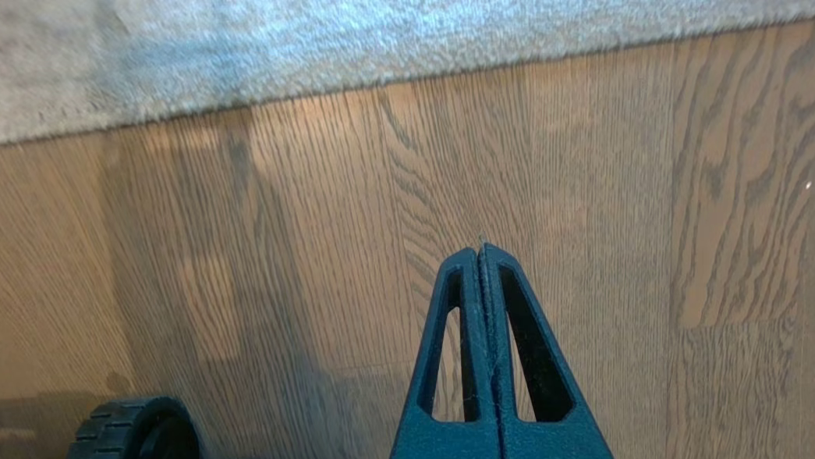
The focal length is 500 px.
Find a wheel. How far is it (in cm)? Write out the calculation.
Pixel: (132, 450)
Opposite edges: (70, 445), (197, 443)
Size in pixels = √((197 - 70)² + (445 - 443)²) = 127 px
Actual size ≈ 12.4 cm
Distance = focal length · actual size / size in pixels = 500 · 12.4 / 127 = 48.8 cm
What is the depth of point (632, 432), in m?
0.542
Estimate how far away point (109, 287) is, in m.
0.505
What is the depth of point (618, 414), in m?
0.535
